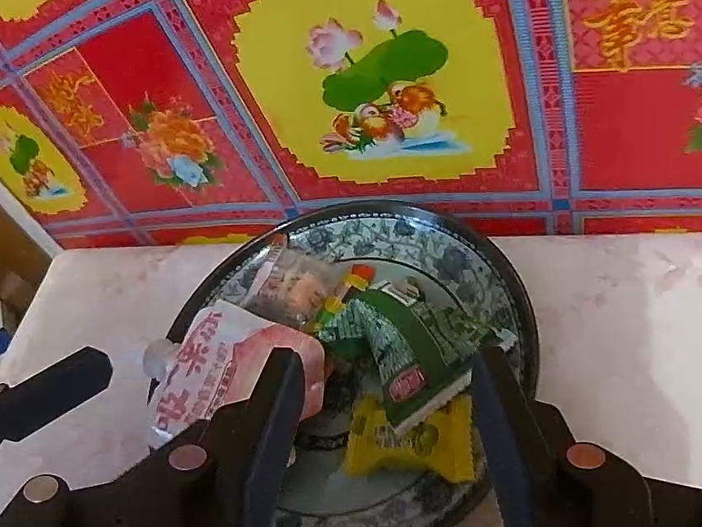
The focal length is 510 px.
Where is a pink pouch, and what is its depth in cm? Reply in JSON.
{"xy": [226, 347], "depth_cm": 19.3}
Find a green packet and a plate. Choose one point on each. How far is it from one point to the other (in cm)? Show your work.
Green packet: pixel (423, 344), depth ~ 17.3 cm
Plate: pixel (337, 522), depth ~ 16.3 cm
Gap across the image ~ 7.4 cm
Depth gap = 17.3 - 16.3 = 1.0 cm
Total distance = sqrt(gap across the image**2 + depth gap**2) = sqrt(7.4**2 + 1.0**2) = 7.5 cm
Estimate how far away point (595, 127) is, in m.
0.192
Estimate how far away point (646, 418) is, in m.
0.159
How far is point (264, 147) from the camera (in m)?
0.248
